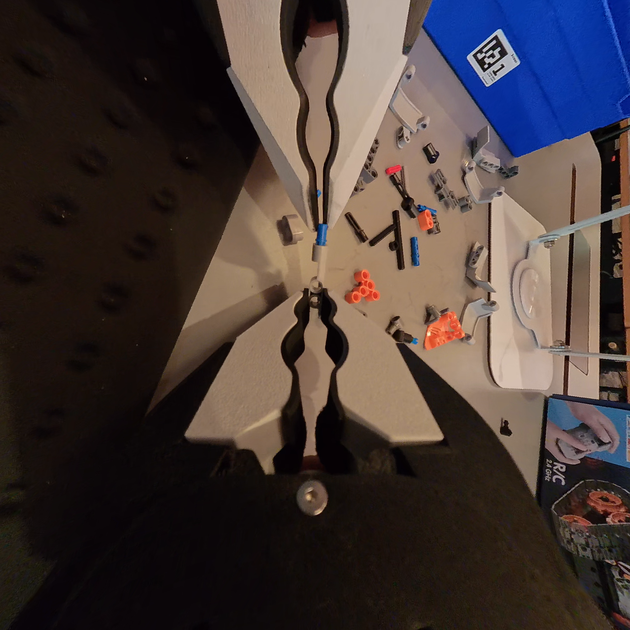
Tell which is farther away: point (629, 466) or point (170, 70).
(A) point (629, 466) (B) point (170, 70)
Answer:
A
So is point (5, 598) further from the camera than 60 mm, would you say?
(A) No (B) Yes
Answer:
B
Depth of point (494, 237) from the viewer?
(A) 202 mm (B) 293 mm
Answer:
B
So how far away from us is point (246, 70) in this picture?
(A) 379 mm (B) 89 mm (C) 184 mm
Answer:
B
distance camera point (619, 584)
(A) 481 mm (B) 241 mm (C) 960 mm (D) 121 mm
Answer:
B
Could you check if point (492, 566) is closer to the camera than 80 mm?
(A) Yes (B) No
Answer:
A
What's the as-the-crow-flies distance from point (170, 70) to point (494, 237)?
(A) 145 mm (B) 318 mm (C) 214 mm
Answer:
B
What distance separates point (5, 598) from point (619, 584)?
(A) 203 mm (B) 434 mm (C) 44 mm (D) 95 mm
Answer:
B
